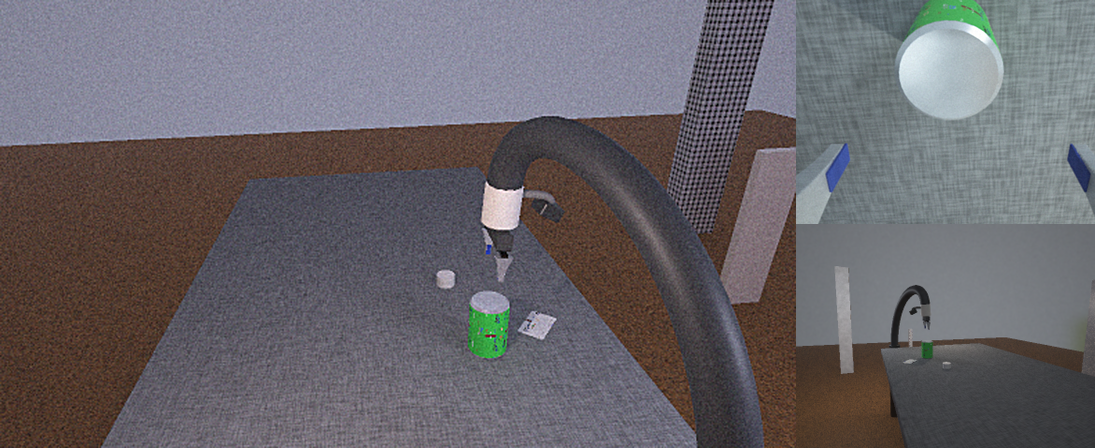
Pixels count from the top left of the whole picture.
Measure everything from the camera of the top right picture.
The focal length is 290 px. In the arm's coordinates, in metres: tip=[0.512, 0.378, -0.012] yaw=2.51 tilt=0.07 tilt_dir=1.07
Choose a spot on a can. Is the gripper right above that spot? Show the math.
Can: at (949, 59)
Spot straight below the gripper: (958, 75)
Gap right in the image: about -0.006 m
Gap up in the image: about 0.012 m
Image right, in the arm's axes = (cos(yaw), sin(yaw)) = (cos(2.51), sin(2.51)) = (-0.807, 0.590)
Image up, in the arm's axes = (-sin(yaw), cos(yaw)) = (-0.590, -0.807)
Move = gap right * image right + gap up * image up = -0.006 * (-0.807, 0.590) + 0.012 * (-0.590, -0.807) = (-0.002, -0.013) m
New position = tip + move = (0.512, 0.378) + (-0.002, -0.013) = (0.510, 0.365) m
Distance to move = sqrt((-0.002)^2 + (-0.013)^2) = 0.013 m
Lined up (within 0.02 m)? 0.013 < 0.02, so yes
